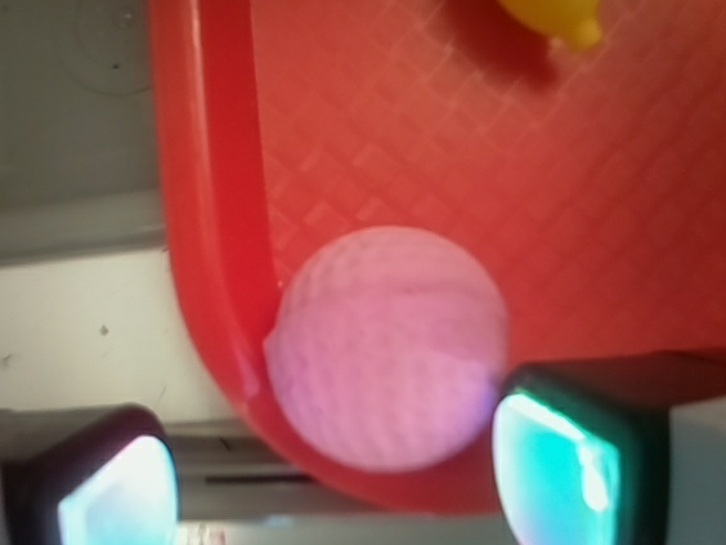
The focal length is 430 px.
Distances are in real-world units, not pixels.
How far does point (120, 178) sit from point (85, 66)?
29mm

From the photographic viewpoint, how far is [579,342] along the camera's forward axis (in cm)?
9.9

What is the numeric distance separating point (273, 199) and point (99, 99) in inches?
1.98

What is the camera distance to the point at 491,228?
0.096 meters

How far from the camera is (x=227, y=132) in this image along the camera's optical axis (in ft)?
0.280

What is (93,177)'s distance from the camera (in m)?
0.098

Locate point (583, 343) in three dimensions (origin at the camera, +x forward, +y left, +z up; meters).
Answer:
(0.099, -0.051, -0.016)

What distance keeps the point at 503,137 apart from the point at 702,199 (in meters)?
0.049

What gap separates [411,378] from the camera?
7.0 centimetres

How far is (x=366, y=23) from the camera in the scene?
92mm

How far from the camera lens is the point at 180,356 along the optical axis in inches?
3.99

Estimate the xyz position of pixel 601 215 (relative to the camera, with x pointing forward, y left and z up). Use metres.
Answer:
(0.096, -0.054, 0.013)

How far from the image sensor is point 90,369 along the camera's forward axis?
0.335 ft

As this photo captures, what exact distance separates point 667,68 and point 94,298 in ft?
0.481

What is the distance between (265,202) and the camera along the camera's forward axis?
95mm

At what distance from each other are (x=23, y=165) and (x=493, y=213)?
0.116 metres

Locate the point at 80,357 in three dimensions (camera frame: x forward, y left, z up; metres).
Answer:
(0.102, 0.072, -0.022)

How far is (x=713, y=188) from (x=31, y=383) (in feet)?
0.580
